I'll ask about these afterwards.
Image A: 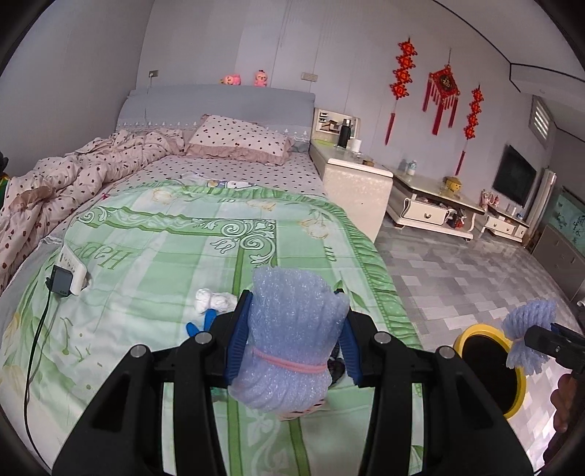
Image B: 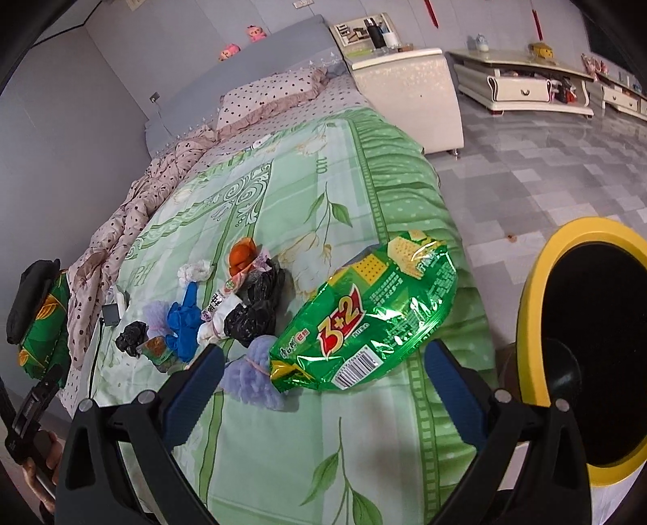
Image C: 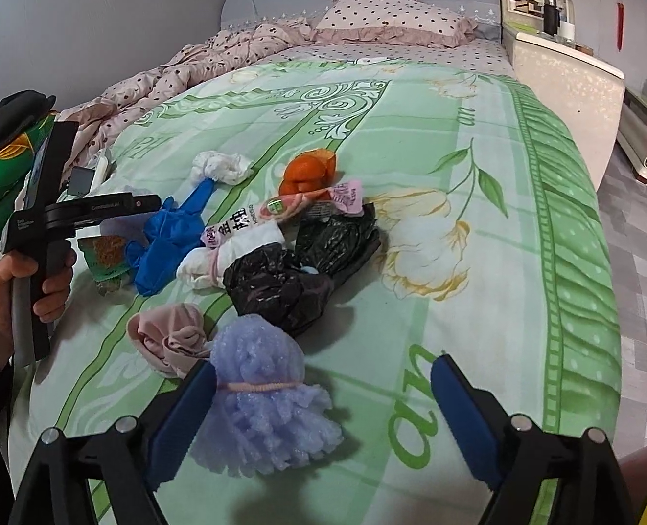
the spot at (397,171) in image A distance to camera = 7.4 feet
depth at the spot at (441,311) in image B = 0.6 feet
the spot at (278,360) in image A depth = 0.3 feet
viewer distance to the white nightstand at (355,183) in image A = 4.3 feet
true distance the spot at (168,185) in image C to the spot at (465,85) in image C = 1.6 feet
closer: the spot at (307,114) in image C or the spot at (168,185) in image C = the spot at (168,185) in image C
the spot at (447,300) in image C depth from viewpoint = 0.6 feet
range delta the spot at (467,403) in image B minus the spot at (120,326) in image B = -1.4 feet
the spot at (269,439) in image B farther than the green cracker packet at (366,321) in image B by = 0.1 feet
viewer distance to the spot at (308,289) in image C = 0.5 feet
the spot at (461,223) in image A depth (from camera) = 7.2 feet
